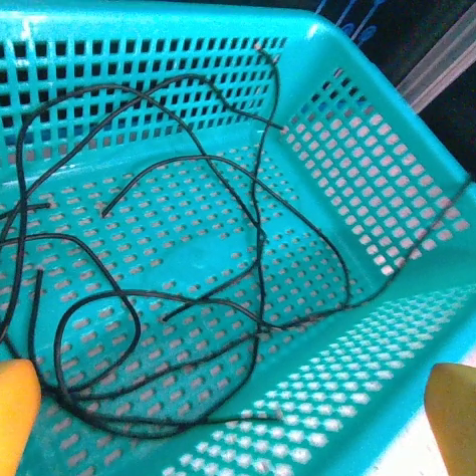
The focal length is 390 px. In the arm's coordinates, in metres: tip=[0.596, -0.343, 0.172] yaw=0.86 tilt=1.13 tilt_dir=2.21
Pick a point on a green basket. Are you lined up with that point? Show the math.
Green basket: at (358, 163)
Where the gripper would land, going straight down: (114, 450)
Offset right in the picture ≈ 0.157 m
Offset up in the picture ≈ 0.218 m
Picture right, in the arm's axes = (cos(yaw), sin(yaw)) = (cos(0.86), sin(0.86)) = (0.652, 0.758)
Picture up, in the arm's axes = (-sin(yaw), cos(yaw)) = (-0.758, 0.652)
Move = offset right * picture right + offset up * picture up = 0.157 * (0.652, 0.758) + 0.218 * (-0.758, 0.652) = (-0.063, 0.261) m
New position = tip + move = (0.596, -0.343) + (-0.063, 0.261) = (0.533, -0.082) m
Distance to move = sqrt((-0.063)^2 + 0.261^2) = 0.268 m
Lined up (within 0.02 m)? 0.268 >= 0.02, so no
